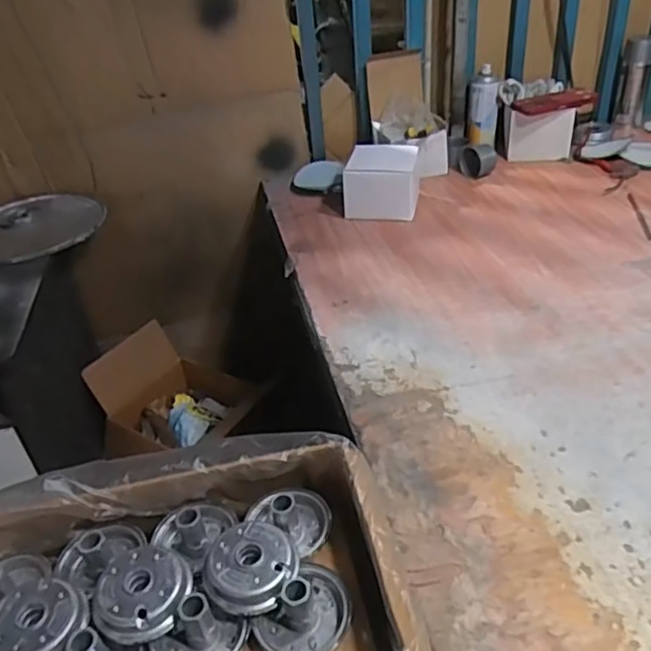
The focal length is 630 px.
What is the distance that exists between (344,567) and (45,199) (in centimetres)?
106.5

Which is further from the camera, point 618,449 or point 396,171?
point 396,171

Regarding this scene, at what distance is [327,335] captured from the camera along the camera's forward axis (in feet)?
3.02

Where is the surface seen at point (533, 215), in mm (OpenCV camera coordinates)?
(401, -213, 1208)

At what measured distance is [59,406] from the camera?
3.920 ft

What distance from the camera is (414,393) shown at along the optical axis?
0.80m

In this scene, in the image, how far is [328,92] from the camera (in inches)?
57.93

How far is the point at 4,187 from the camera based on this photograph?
1.44 meters

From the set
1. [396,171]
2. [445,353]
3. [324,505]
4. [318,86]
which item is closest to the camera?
[324,505]

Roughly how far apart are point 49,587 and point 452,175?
112.5cm

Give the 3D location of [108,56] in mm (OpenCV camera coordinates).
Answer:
(-457, -568, 1318)

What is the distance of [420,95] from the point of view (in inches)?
57.38

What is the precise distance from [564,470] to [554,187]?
79.3 centimetres

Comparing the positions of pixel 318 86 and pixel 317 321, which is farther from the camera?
pixel 318 86

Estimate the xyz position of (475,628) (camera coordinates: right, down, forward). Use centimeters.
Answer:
(13.0, 26.4, 54.5)

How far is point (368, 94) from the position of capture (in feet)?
4.74

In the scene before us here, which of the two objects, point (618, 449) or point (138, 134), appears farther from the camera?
point (138, 134)

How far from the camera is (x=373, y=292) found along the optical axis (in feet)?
3.34

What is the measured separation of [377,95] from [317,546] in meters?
1.11

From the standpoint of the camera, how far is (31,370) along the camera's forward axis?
41.08 inches

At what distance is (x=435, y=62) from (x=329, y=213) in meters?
0.47

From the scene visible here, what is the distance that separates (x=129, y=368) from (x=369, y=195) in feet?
2.29

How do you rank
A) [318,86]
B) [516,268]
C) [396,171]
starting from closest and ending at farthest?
[516,268] < [396,171] < [318,86]
